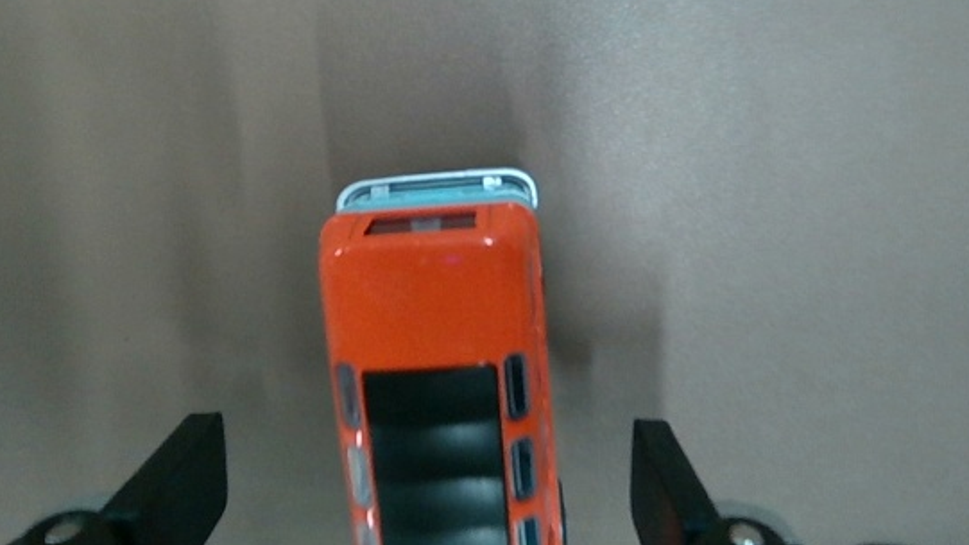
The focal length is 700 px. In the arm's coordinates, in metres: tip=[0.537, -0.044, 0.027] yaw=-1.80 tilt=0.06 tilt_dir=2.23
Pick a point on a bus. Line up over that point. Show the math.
Bus: at (437, 397)
Going straight down, the gripper lands at: (435, 436)
Error right in the image ≈ 0.004 m
Error up in the image ≈ 0.024 m
Image right, in the arm's axes = (cos(yaw), sin(yaw)) = (cos(-1.80), sin(-1.80)) = (-0.227, -0.974)
Image up, in the arm's axes = (-sin(yaw), cos(yaw)) = (0.974, -0.227)
Move = error right × image right + error up × image up = 0.004 × (-0.227, -0.974) + 0.024 × (0.974, -0.227) = (0.022, -0.009) m
Goal = tip + move = (0.537, -0.044) + (0.022, -0.009) = (0.559, -0.053) m
Length of the move = √(0.022² + (-0.009)²) = 0.024 m
Lined up already (within 0.02 m)? 0.024 ≥ 0.02, so no
